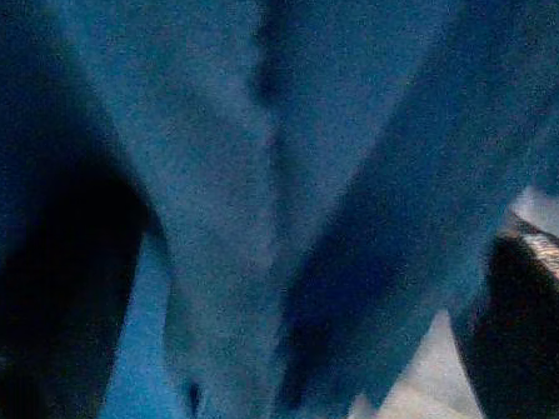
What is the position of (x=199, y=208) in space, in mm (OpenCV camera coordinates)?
(-10, 0, 63)

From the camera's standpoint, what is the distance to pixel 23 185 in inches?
2.89

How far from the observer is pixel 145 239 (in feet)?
0.271

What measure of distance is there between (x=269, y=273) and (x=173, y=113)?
24 mm

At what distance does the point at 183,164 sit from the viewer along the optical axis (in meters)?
0.060

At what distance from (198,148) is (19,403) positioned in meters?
0.035

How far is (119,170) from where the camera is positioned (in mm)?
76

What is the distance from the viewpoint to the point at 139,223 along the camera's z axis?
0.259 feet

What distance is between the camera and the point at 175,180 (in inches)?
2.43

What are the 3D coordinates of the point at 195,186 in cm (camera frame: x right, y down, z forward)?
(-1.0, -0.3, 6.1)

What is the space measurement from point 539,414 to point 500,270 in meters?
0.019

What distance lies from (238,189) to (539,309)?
1.68 inches

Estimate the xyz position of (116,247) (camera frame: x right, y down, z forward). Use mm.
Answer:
(-23, 5, 71)

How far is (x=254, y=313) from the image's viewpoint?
6.9cm

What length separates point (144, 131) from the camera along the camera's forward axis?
6.0 centimetres

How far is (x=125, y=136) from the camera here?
6.3 centimetres
